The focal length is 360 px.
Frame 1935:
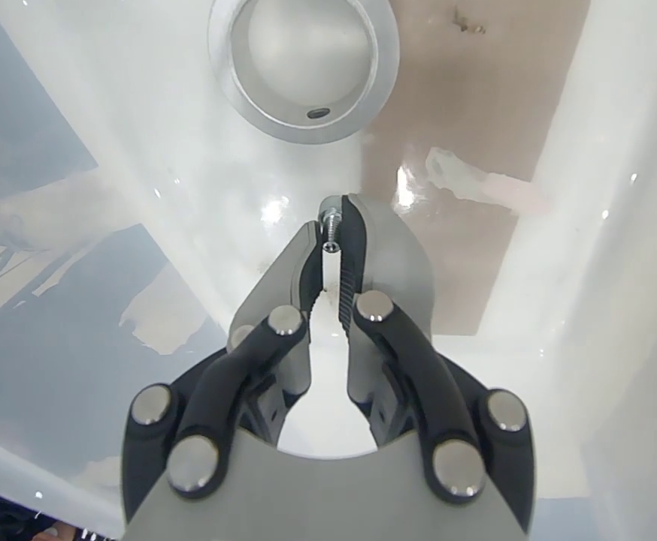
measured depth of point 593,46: 3.6 in.
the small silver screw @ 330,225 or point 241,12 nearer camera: Point 241,12.
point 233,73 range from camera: 3.6 in.
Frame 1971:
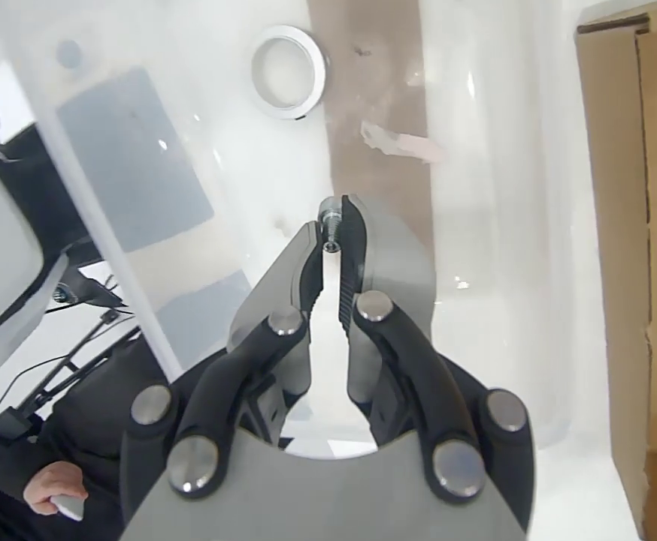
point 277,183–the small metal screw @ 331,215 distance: 4.7 in.
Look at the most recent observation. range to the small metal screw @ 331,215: 5.0 in.
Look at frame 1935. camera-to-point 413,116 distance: 4.3 in.
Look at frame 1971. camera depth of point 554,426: 11.5 in.
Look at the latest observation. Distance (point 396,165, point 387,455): 6.9 in.
